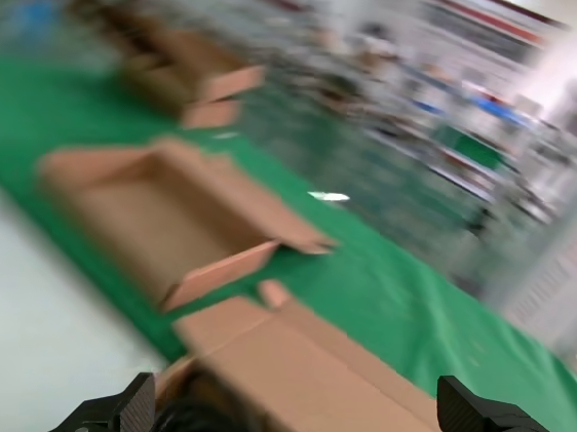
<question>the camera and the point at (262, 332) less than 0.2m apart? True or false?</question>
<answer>false</answer>
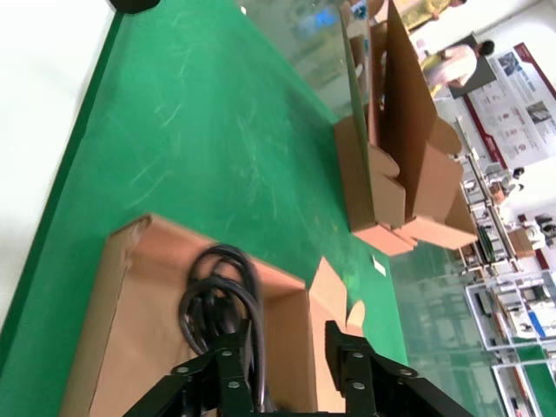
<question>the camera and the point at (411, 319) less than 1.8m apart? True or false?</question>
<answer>false</answer>
